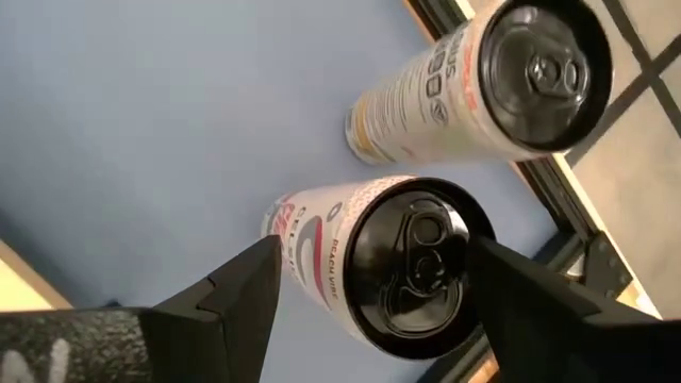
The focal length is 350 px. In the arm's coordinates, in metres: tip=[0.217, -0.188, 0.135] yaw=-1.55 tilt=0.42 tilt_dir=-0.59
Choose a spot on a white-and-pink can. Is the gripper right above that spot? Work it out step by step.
White-and-pink can: at (410, 267)
Spot straight below the gripper: (379, 253)
Error right in the image ≈ 0.003 m
Error up in the image ≈ -0.001 m
Image right, in the arm's axes = (cos(yaw), sin(yaw)) = (cos(-1.55), sin(-1.55)) = (0.021, -1.000)
Image up, in the arm's axes = (-sin(yaw), cos(yaw)) = (1.000, 0.021)
Move = error right × image right + error up × image up = 0.003 × (0.021, -1.000) + (-0.001) × (1.000, 0.021) = (-0.001, -0.003) m
Goal = tip + move = (0.217, -0.188) + (-0.001, -0.003) = (0.216, -0.191) m
Length of the move = √((-0.001)² + (-0.003)²) = 0.003 m
Lined up (within 0.02 m)? 0.003 < 0.02, so yes
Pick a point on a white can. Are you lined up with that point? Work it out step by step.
White can: at (500, 75)
Spot straight below the gripper: (379, 253)
Error right in the image ≈ 0.039 m
Error up in the image ≈ 0.058 m
Image right, in the arm's axes = (cos(yaw), sin(yaw)) = (cos(-1.55), sin(-1.55)) = (0.021, -1.000)
Image up, in the arm's axes = (-sin(yaw), cos(yaw)) = (1.000, 0.021)
Move = error right × image right + error up × image up = 0.039 × (0.021, -1.000) + 0.058 × (1.000, 0.021) = (0.059, -0.038) m
Goal = tip + move = (0.217, -0.188) + (0.059, -0.038) = (0.276, -0.226) m
Length of the move = √(0.059² + (-0.038)²) = 0.070 m
Lined up (within 0.02 m)? 0.070 ≥ 0.02, so no
